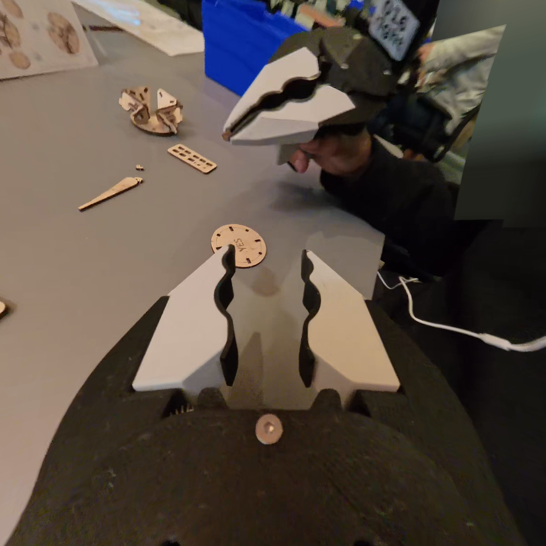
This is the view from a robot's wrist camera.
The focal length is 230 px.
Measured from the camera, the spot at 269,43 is 34.7 cm away.
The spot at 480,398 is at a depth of 15.2 cm.
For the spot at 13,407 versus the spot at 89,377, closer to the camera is the spot at 89,377.
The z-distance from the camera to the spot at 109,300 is 15.8 cm.
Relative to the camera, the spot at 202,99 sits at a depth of 37.0 cm.
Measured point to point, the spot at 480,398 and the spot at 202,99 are 49.4 cm apart.
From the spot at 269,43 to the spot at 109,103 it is 24.8 cm.
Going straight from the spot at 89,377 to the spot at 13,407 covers 10.2 cm.
